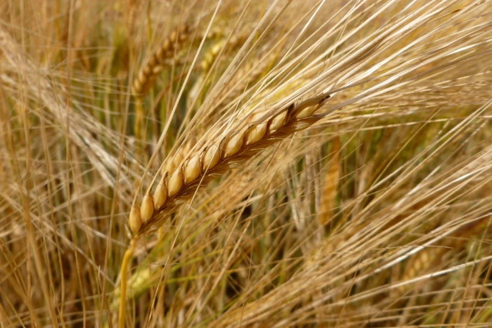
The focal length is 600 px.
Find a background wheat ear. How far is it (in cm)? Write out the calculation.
Pixel: (159, 60)
Edges: (132, 93), (187, 24)
Span in the image = √((187 - 132)² + (93 - 24)²) = 88 px
Physical span ≈ 4.8 cm
Depth = focal length · physical span / span in the image = 600 · 4.8 / 88 = 32.7 cm
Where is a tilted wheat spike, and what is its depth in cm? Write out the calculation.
Pixel: (210, 171)
Edges: (122, 263), (327, 93)
Span in the image = √((327 - 122)² + (263 - 93)²) = 266 px
Physical span ≈ 7.8 cm
Depth = focal length · physical span / span in the image = 600 · 7.8 / 266 = 17.6 cm
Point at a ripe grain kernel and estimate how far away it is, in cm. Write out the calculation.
Pixel: (160, 194)
Edges: (157, 210), (163, 176)
Span in the image = √((163 - 157)² + (210 - 176)²) = 35 px
Physical span ≈ 1.0 cm
Depth = focal length · physical span / span in the image = 600 · 1.0 / 35 = 17.1 cm
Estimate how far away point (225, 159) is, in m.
0.174
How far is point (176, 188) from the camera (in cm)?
17.5
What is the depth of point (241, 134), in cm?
17.1
